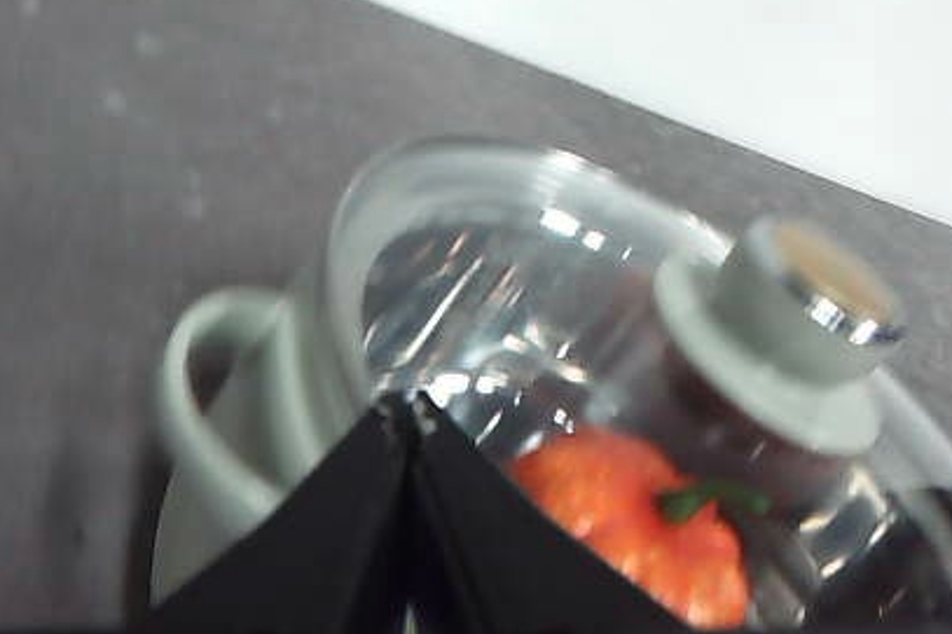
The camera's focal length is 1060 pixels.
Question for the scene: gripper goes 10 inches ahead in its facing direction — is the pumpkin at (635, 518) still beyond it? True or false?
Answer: False
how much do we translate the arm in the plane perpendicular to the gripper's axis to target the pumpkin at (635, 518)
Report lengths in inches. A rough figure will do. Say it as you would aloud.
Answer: Three inches right; five inches down
